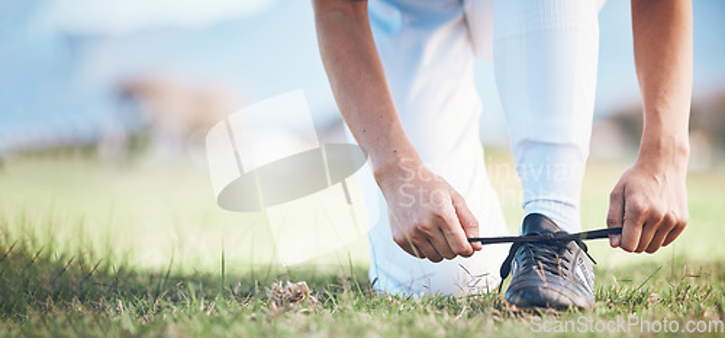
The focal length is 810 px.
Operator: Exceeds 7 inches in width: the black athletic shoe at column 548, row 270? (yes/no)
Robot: No
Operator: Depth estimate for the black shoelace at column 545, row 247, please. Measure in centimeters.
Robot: 97.4
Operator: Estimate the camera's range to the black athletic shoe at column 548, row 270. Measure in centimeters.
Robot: 94.7
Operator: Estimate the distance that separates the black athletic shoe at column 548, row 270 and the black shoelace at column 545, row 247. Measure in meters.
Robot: 0.037
